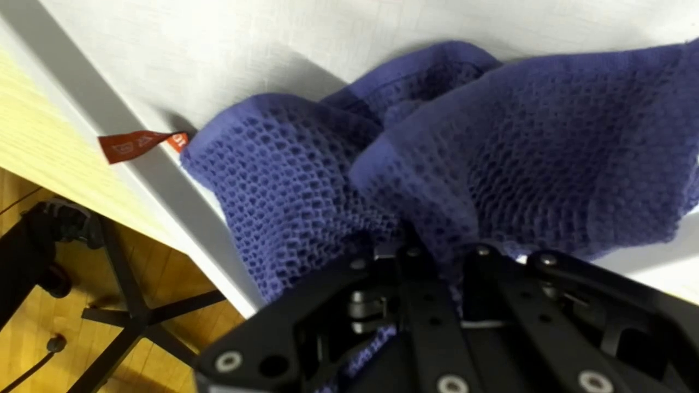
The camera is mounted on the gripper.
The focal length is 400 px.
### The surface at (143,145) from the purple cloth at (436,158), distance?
12.9 centimetres.

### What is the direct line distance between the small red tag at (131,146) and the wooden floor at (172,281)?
133.2 centimetres.

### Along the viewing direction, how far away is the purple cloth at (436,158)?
13.2 centimetres.

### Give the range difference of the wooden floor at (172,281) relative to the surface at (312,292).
124.6 centimetres.

